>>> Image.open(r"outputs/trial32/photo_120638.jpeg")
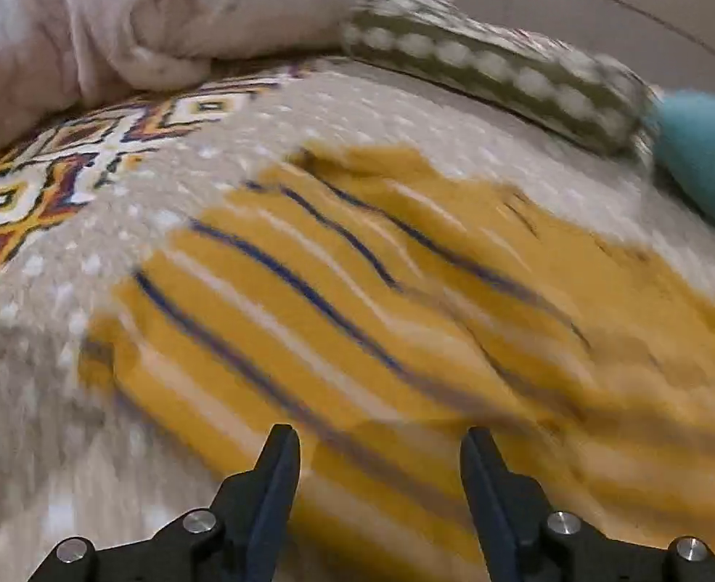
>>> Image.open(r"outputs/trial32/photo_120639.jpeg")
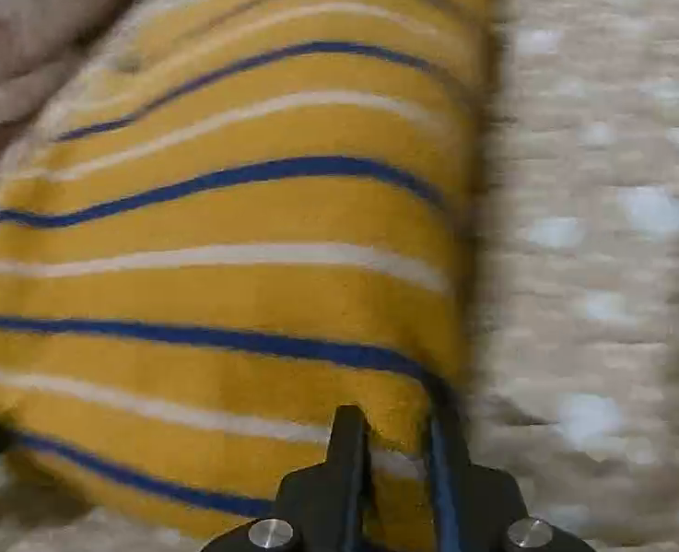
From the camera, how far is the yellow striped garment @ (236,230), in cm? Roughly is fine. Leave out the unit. 14
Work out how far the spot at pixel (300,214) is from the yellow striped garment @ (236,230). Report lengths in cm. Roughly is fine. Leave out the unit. 2
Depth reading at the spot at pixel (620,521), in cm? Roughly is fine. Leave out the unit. 10
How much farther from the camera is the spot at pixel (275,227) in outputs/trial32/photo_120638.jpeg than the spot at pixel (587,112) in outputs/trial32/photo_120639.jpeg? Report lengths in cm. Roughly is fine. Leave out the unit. 5
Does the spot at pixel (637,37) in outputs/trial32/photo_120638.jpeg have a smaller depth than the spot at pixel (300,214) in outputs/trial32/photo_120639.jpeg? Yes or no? No
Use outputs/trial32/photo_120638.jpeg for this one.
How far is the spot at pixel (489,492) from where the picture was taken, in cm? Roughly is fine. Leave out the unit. 8
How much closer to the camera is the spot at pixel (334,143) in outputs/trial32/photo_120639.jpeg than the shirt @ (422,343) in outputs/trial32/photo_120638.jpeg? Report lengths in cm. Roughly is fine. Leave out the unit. 6
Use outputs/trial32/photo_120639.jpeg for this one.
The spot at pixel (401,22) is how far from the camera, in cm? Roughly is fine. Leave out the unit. 16
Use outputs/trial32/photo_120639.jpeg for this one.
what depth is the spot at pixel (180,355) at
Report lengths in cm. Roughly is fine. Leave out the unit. 14
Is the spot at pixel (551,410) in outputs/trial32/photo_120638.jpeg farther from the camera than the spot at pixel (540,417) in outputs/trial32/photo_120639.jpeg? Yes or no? Yes
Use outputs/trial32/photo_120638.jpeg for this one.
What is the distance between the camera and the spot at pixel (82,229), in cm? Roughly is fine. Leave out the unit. 26
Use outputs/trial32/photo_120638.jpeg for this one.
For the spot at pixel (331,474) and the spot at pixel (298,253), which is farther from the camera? spot at pixel (298,253)
